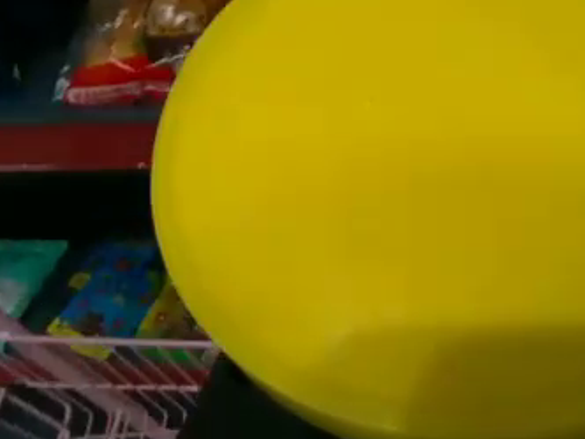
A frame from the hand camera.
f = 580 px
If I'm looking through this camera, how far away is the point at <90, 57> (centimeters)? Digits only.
56.1
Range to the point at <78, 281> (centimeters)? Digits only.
97.1
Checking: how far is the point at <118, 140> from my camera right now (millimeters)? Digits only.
535
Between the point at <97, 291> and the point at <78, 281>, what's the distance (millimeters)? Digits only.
54
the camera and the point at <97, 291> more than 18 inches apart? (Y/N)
Y
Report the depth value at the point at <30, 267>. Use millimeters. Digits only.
1018
